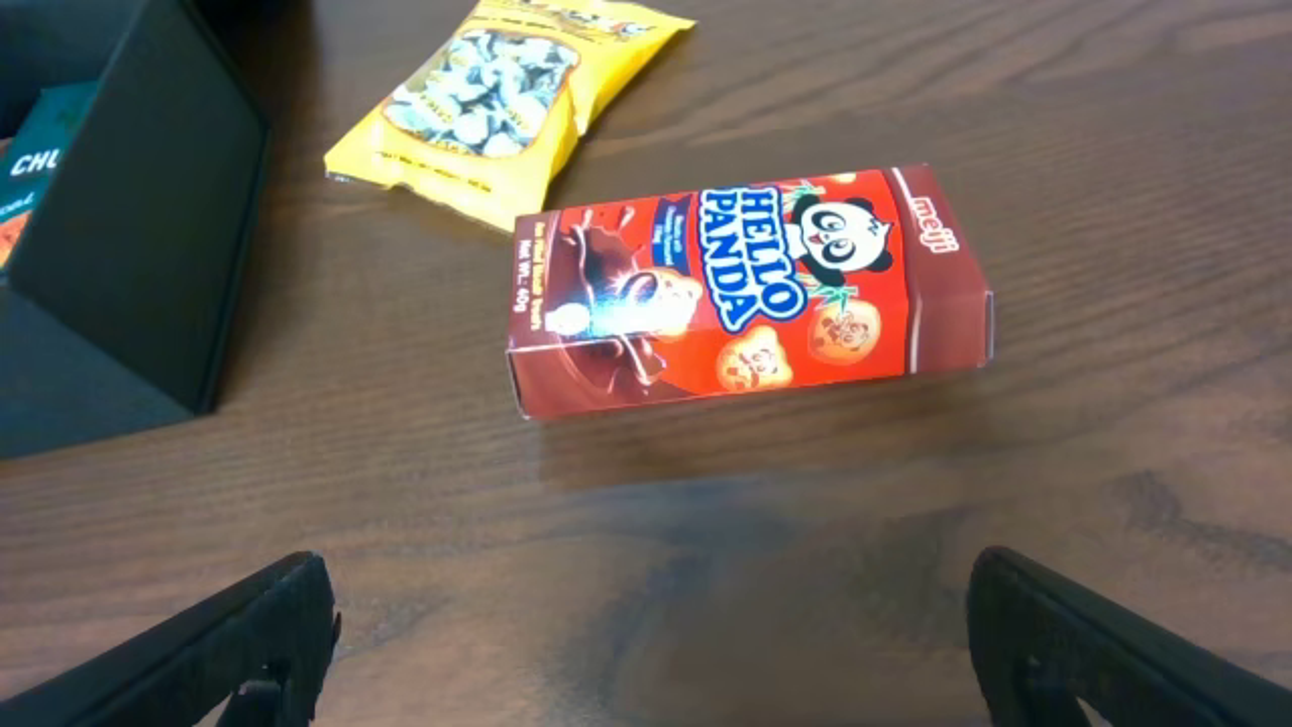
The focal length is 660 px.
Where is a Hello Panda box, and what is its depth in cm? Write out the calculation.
Location: (788, 283)
Opposite edges: (510, 316), (976, 263)
Size in pixels = sqrt((976 - 510)**2 + (316 - 263)**2) = 469 px
True size ~ 13.7 cm
Depth = focal length * true size / size in pixels = 660 * 13.7 / 469 = 19.3 cm
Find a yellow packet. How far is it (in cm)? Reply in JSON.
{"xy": [469, 138], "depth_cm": 27.9}
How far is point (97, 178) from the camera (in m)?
0.215
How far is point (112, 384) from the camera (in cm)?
21.7
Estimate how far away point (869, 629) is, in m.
0.177
